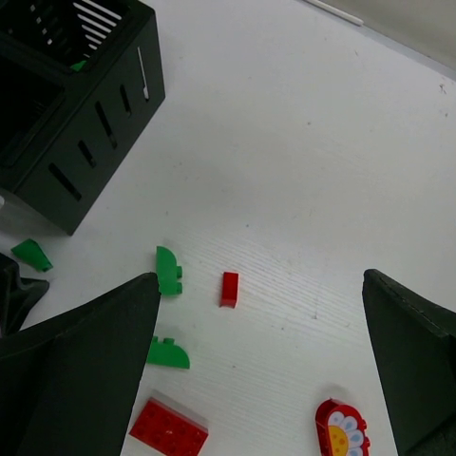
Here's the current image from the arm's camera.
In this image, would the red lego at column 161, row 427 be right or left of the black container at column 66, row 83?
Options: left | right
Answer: right
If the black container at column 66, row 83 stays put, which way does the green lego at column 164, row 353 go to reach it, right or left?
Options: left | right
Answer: left
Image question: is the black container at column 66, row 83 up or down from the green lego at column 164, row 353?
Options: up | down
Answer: up
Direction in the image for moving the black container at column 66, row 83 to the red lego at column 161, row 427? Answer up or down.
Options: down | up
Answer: down
